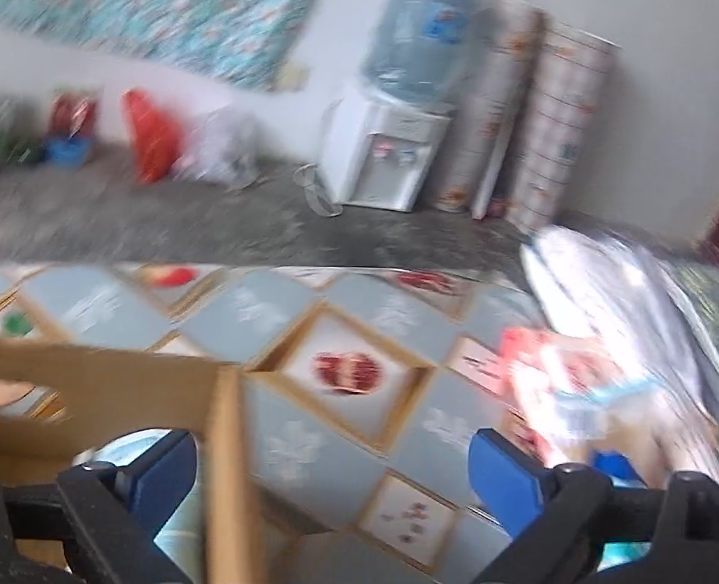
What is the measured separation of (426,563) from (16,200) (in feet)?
4.857

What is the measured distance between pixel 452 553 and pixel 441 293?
0.335m

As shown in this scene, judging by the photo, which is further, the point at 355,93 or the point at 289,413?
the point at 355,93

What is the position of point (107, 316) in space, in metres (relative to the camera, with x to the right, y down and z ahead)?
(-0.230, 0.021, 0.469)

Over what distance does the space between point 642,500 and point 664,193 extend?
2.864 metres

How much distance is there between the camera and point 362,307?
592 millimetres

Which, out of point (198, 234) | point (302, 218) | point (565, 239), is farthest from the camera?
point (302, 218)

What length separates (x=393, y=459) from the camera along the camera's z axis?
441mm

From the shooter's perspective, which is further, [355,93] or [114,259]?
[355,93]

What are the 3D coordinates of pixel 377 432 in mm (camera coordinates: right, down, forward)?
(16, 119, 459)

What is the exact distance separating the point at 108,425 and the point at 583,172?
232.0 centimetres

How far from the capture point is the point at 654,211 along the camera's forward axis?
8.262ft

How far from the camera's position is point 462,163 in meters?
1.915

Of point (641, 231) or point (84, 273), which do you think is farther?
point (641, 231)

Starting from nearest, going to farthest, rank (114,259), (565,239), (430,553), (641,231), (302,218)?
(430,553) < (565,239) < (114,259) < (302,218) < (641,231)

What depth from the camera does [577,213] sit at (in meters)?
2.345

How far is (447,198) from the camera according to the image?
1.978 meters

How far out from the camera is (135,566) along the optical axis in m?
0.064

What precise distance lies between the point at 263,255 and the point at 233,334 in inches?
38.88

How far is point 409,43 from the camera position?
151.7 cm

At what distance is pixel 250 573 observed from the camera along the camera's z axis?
0.214 metres

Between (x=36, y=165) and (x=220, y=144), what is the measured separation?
0.608 meters

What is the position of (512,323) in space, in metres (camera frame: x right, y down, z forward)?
(0.183, 0.036, 0.643)
